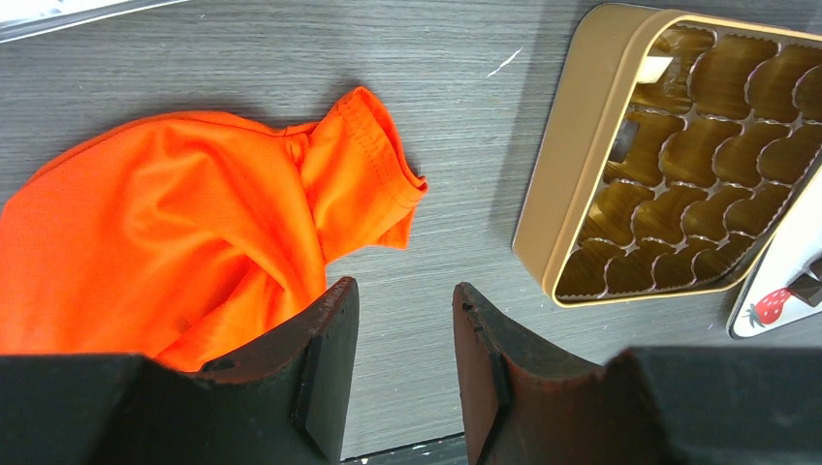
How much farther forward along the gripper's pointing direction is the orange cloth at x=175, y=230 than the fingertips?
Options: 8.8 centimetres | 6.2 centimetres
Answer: 6.2 centimetres
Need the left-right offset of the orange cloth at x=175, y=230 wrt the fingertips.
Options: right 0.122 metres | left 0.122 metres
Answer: left 0.122 metres
